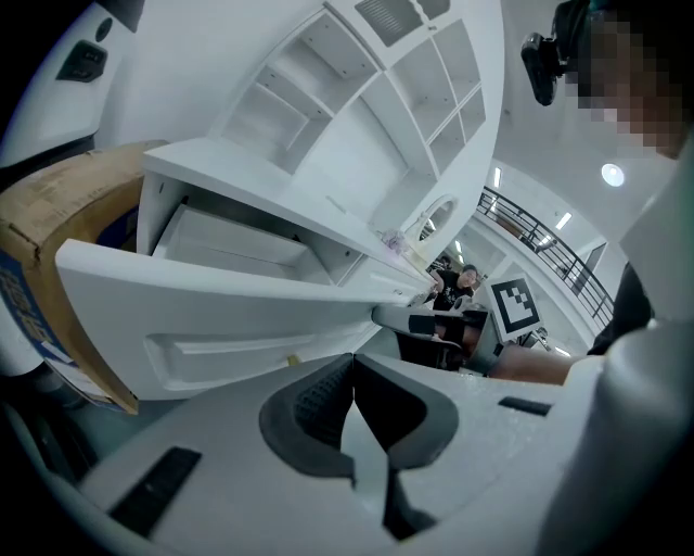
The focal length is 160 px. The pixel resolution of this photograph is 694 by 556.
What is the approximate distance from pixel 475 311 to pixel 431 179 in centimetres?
103.6

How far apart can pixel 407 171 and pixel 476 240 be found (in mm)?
4220

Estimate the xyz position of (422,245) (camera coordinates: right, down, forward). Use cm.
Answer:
(85.3, -34.9, 180.3)

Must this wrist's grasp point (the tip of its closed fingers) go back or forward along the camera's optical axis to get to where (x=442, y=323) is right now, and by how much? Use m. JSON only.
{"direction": "forward", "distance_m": 0.045}

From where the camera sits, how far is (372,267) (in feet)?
1.369

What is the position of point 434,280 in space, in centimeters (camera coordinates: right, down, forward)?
(88.6, 5.2, 159.5)

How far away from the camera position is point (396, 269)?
19.98 inches

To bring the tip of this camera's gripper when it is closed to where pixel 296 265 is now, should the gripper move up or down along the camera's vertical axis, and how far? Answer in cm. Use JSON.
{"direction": "up", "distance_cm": 8.4}

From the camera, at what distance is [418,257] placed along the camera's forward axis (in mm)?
1691

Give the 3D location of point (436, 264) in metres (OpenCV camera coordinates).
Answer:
(1.481, -0.193, 2.588)

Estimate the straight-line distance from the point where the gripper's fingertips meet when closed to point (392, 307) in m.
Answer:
0.090

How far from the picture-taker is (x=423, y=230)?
5.774 feet

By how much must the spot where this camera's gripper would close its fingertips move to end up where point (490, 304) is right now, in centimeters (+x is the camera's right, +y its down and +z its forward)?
(13.4, -2.4, 2.3)

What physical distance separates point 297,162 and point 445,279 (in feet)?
6.124

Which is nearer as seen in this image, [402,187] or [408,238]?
[402,187]

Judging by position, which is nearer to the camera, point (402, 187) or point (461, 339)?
point (461, 339)

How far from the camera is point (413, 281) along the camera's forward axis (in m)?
0.687

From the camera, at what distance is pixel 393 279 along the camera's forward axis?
1.781 ft

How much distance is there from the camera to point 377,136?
71.8 centimetres

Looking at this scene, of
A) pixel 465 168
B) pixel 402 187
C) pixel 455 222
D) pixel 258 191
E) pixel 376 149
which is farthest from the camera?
pixel 455 222

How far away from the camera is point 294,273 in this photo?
0.453 m

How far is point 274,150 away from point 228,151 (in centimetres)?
36.8

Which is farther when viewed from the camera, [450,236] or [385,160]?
[450,236]

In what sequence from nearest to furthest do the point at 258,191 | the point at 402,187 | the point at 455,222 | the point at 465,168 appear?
the point at 258,191
the point at 402,187
the point at 465,168
the point at 455,222

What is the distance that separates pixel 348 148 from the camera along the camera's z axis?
70.0 centimetres

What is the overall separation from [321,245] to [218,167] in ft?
1.076

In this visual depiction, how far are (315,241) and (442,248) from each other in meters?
2.398
